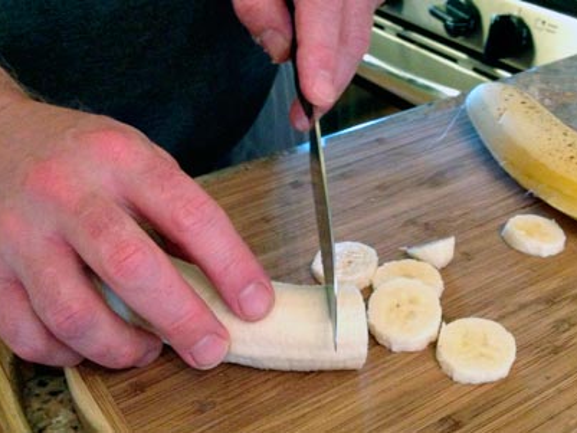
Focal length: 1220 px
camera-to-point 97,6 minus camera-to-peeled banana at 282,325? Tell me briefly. I'd say 11.9 centimetres.
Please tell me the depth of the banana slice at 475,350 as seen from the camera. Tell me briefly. I'd say 48.0 centimetres.
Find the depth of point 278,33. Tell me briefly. Point 278,33 sits about 54.5 centimetres away.
